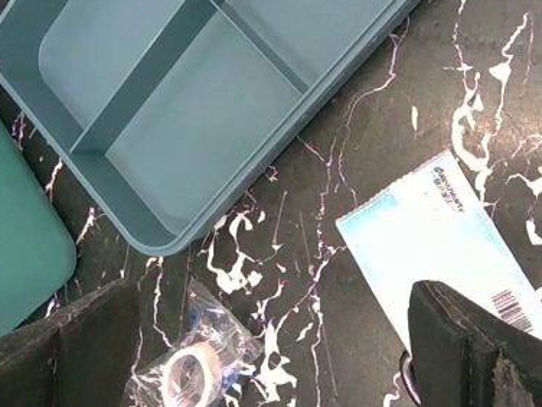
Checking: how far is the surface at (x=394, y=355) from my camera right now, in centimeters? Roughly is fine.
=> approximately 25 centimeters
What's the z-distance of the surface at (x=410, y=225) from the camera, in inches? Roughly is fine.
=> approximately 9 inches
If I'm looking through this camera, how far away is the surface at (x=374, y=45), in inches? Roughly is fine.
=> approximately 9 inches
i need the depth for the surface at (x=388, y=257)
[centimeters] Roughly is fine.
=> approximately 24 centimeters
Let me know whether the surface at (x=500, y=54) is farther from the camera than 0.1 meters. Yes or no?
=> yes
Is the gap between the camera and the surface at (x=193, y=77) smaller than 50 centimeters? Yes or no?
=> yes
